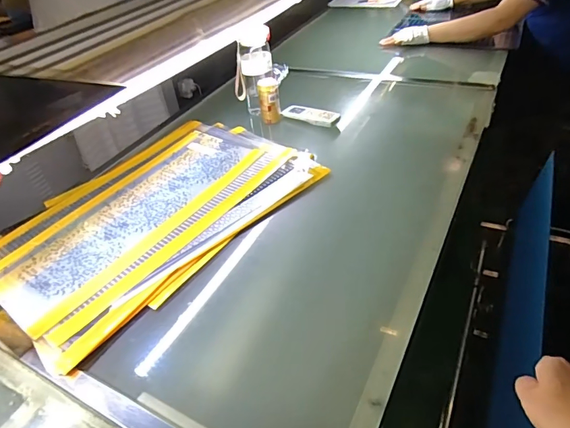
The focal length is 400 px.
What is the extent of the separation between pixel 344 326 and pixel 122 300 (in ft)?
1.15

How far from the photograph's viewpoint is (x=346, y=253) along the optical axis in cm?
69.0

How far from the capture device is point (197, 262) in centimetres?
68.7

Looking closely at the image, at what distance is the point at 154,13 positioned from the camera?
83.6 centimetres

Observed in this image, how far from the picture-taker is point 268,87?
3.263 ft

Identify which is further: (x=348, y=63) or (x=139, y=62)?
(x=348, y=63)

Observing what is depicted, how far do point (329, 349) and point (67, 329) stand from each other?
1.289 feet

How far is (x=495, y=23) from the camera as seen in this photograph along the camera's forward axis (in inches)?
48.07

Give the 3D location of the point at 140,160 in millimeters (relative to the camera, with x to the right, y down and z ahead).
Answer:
(-353, -131, 984)

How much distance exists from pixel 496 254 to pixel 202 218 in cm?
61.4

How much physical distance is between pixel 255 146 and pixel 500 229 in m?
0.56

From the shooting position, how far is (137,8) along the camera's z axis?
88.3cm

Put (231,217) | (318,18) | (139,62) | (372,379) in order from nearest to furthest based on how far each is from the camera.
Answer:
(372,379) < (139,62) < (231,217) < (318,18)

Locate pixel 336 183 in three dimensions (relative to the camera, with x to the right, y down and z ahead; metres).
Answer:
(0.106, -0.062, 0.829)

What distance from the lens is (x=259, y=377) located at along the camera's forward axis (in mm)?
553

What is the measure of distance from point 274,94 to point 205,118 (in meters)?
0.21

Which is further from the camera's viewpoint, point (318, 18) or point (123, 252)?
point (318, 18)

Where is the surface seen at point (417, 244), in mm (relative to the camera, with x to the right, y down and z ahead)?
(220, 52, 677)

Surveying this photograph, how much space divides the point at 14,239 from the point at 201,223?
1.194ft

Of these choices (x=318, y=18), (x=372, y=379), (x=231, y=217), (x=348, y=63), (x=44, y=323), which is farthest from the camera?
(x=348, y=63)

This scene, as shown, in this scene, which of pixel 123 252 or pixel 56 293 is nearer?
pixel 56 293

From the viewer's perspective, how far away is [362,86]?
169.6cm

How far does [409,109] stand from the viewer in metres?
1.08
